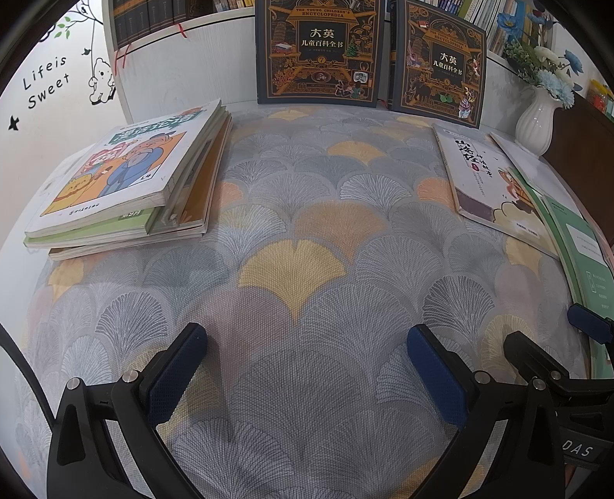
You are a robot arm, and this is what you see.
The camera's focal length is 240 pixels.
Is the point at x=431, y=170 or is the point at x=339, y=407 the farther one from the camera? Of the point at x=431, y=170 and the point at x=339, y=407, the more distant from the viewpoint is the point at x=431, y=170.
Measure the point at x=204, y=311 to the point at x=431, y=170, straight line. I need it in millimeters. Taking depth into account, the point at x=204, y=311 and the point at x=431, y=170 are 223 millimetres apart.
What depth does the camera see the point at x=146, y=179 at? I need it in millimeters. The distance from the camera to the point at x=146, y=179 is 119 millimetres.
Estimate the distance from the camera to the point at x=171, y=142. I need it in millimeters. The point at x=171, y=142 lies at roughly 154 millimetres from the camera.
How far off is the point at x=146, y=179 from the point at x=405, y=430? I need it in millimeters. The distance from the point at x=405, y=430 to the point at x=146, y=179 is 193 millimetres.
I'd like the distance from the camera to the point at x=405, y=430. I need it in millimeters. The picture puts the point at x=405, y=430 at a depth of 74 millimetres.
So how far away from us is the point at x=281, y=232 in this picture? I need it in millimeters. In camera coordinates, the point at x=281, y=232 has a depth of 141 millimetres.
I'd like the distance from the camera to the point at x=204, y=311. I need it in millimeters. From where the picture was taken, the point at x=204, y=311 is about 107 millimetres away.
